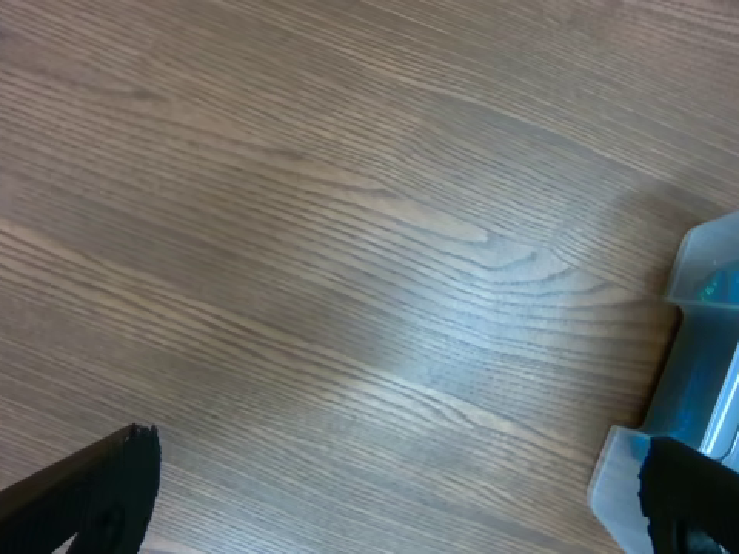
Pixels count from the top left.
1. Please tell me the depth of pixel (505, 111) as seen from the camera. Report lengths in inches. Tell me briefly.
Measured from the camera, pixel (505, 111) is 14.6 inches away.
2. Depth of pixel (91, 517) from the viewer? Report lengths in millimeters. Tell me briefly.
The camera is separated from pixel (91, 517) by 80 millimeters.
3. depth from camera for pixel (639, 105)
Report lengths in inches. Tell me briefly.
Pixel (639, 105) is at a depth of 14.8 inches.
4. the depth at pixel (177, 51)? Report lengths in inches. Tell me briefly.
The z-distance from the camera to pixel (177, 51) is 14.3 inches.
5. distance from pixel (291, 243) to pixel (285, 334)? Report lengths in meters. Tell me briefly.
Pixel (285, 334) lies at a distance from pixel (291, 243) of about 0.065 meters.
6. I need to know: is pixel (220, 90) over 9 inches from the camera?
Yep.
